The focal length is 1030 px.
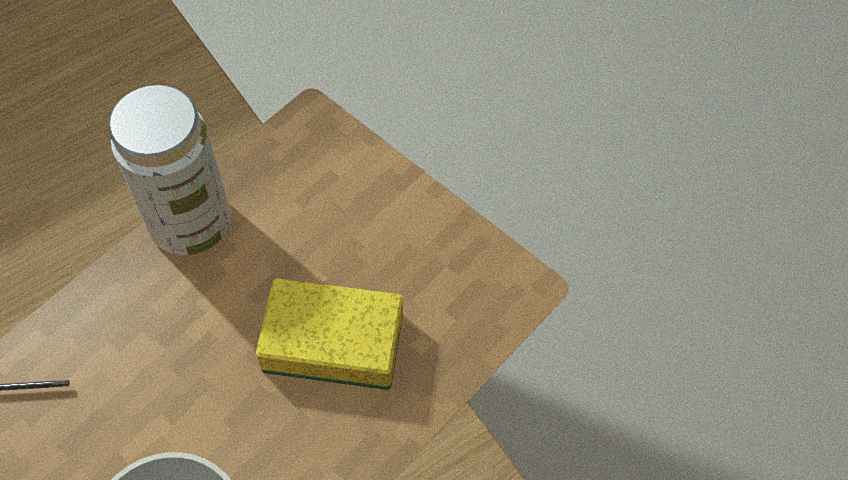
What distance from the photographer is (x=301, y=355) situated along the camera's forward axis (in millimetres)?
701

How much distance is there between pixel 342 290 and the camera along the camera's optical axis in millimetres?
725

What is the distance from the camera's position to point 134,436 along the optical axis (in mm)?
705

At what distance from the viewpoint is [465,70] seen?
185.1 cm

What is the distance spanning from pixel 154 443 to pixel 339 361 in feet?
0.454

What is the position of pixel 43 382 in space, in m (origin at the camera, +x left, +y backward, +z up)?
(0.263, -0.714, -0.099)

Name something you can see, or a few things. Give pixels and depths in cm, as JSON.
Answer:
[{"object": "jar", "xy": [170, 168], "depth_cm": 67.4}]

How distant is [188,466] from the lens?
611 mm

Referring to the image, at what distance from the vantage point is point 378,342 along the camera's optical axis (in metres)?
0.706

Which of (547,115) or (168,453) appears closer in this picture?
(168,453)

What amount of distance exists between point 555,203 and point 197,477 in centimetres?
117.0

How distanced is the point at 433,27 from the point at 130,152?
1300mm

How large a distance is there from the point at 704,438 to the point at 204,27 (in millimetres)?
1125

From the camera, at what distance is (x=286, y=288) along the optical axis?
72.6cm

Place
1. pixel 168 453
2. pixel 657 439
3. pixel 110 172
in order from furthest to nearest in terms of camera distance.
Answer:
1. pixel 657 439
2. pixel 110 172
3. pixel 168 453

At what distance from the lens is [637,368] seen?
5.169ft

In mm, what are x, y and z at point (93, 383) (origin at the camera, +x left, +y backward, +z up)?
(232, -724, -101)
